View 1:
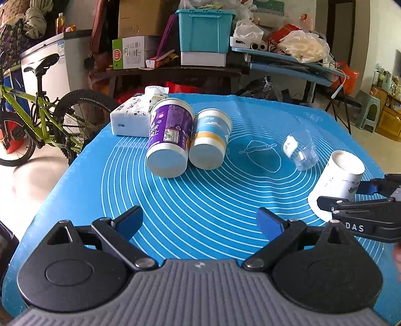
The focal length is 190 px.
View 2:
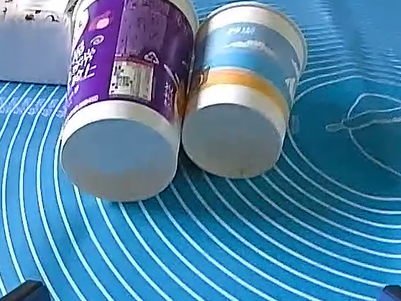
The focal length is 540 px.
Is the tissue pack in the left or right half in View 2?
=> left
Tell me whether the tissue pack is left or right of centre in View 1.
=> left
